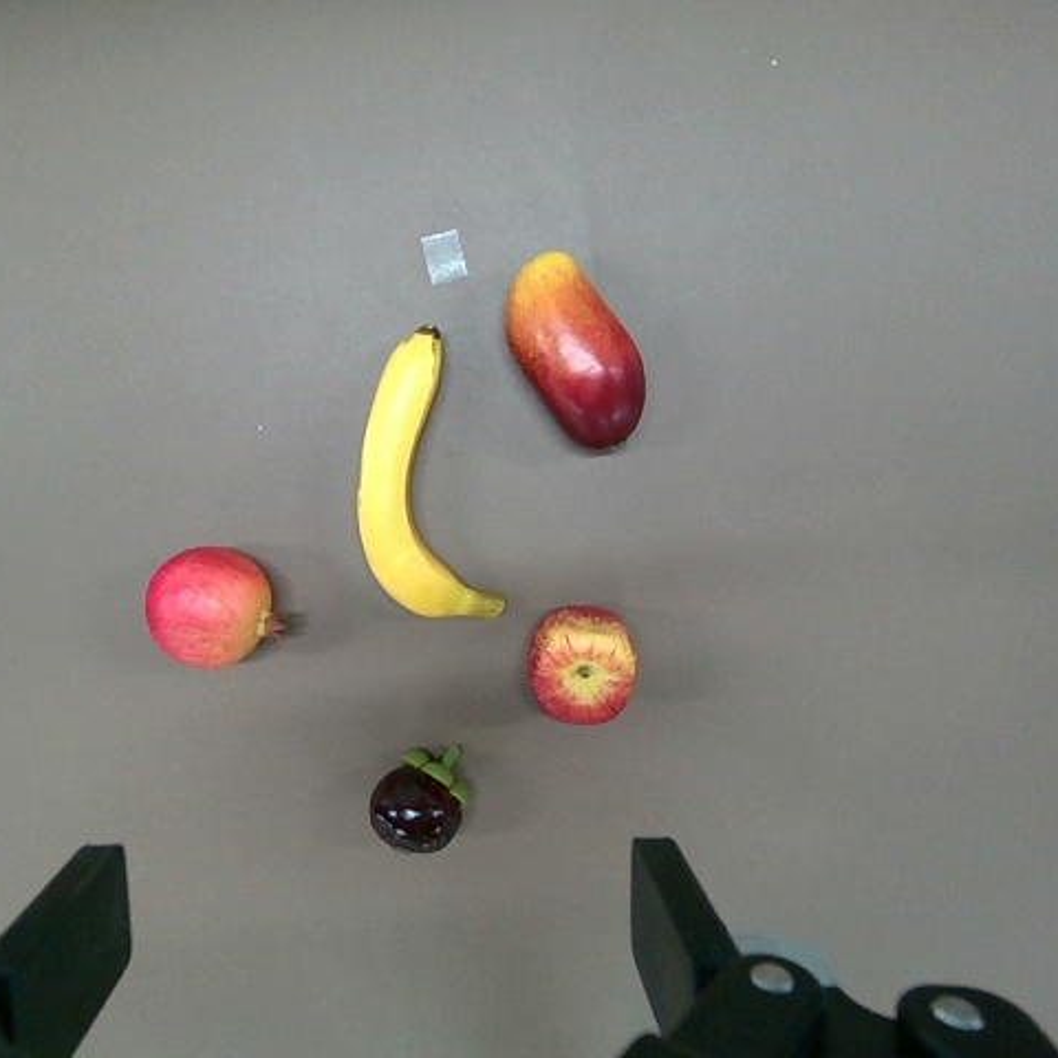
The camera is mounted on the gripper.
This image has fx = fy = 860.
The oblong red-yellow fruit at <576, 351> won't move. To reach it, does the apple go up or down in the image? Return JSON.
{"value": "up"}
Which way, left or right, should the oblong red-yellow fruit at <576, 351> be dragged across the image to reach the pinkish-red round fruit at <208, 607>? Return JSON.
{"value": "left"}
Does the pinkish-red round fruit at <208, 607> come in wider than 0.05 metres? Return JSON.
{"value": true}
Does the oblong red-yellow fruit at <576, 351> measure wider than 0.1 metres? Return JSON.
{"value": false}
